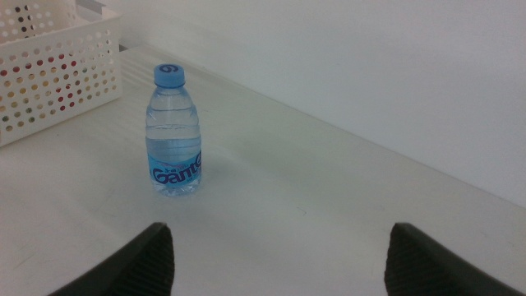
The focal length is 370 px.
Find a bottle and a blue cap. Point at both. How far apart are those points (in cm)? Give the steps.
Bottle: at (173, 120), depth: about 40.7 cm
Blue cap: at (168, 72), depth: about 38.4 cm
Difference in the image plane: about 4.8 cm
Depth difference = 40.7 - 38.4 = 2.3 cm
Total distance = sqrt(difference in the image plane^2 + depth difference^2) = sqrt(4.8^2 + 2.3^2) = 5.3 cm
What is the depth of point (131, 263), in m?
0.088
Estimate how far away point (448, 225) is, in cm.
48.3
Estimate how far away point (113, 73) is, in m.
0.613
